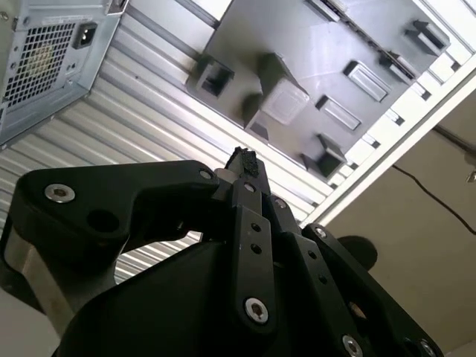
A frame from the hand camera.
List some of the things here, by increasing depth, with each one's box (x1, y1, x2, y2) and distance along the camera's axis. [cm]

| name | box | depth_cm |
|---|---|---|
| metal computer case | [0, 0, 128, 145] | 24.3 |
| gray metal panel | [188, 0, 437, 161] | 31.8 |

